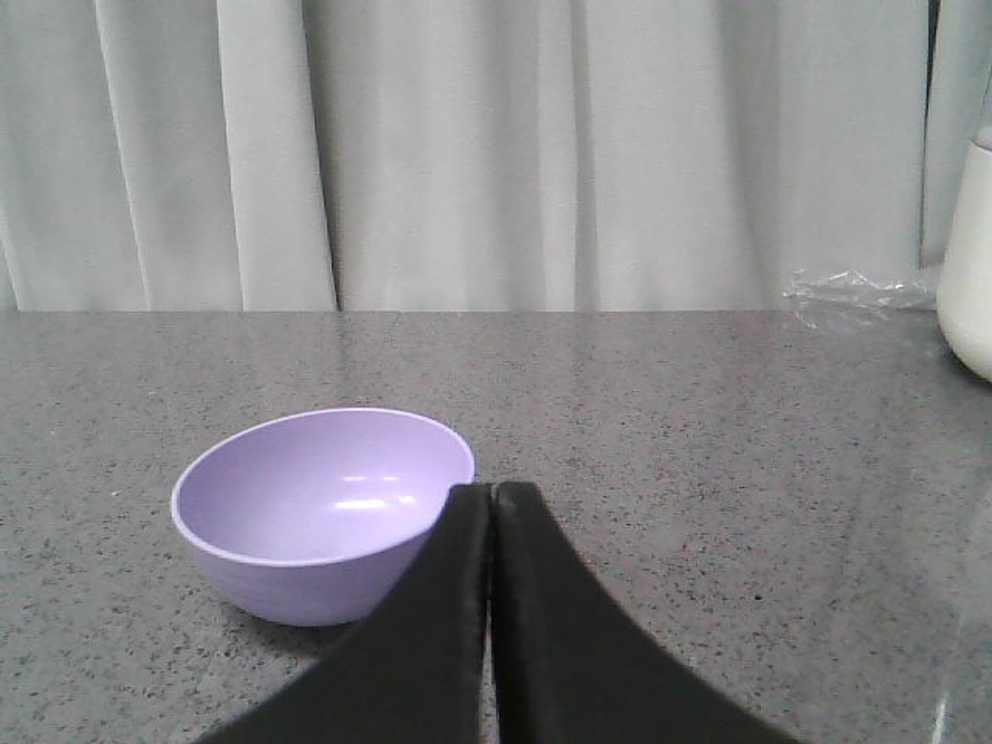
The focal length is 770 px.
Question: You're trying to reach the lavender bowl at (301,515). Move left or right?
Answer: From what I can see, left.

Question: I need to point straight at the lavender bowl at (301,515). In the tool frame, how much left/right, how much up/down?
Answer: Move the gripper 0.093 m left and 0.145 m down.

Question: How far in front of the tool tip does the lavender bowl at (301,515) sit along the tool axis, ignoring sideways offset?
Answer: 0.228 m along the approach axis.

